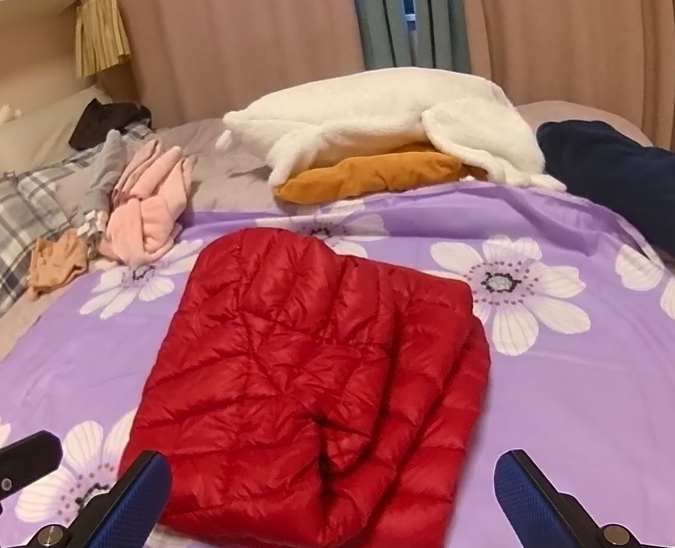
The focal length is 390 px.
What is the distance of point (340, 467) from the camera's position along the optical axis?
18.6 centimetres

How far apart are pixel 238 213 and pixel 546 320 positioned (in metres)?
0.542

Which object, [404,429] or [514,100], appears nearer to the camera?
[404,429]

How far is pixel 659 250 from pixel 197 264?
1.899 ft

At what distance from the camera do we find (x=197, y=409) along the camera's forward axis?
8.57 inches

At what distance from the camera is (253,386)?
21.8cm

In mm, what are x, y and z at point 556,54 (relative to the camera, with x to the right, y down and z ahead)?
(692, -752, 971)

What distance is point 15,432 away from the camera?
13.92 inches

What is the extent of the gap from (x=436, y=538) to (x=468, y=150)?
516 millimetres

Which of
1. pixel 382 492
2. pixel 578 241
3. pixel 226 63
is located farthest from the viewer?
pixel 226 63

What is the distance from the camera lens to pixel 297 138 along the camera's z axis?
1.973 feet

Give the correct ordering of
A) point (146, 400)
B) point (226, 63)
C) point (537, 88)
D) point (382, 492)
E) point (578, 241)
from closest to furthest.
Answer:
point (382, 492), point (146, 400), point (578, 241), point (537, 88), point (226, 63)

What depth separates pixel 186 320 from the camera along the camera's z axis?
0.280 metres

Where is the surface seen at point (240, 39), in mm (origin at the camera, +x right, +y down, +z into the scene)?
(-349, -895, 1229)

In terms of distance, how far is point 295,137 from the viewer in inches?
23.79

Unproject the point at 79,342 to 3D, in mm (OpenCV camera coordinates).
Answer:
(-400, 89, 500)

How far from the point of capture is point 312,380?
21.5cm

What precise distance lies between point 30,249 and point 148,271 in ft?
1.507

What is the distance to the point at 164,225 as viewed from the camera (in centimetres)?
69.9

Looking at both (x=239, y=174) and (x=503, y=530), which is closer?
(x=503, y=530)

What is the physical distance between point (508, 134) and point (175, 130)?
1.157 meters

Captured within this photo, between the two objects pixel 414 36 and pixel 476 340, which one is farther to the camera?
pixel 414 36

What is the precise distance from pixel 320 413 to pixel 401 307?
0.384 feet
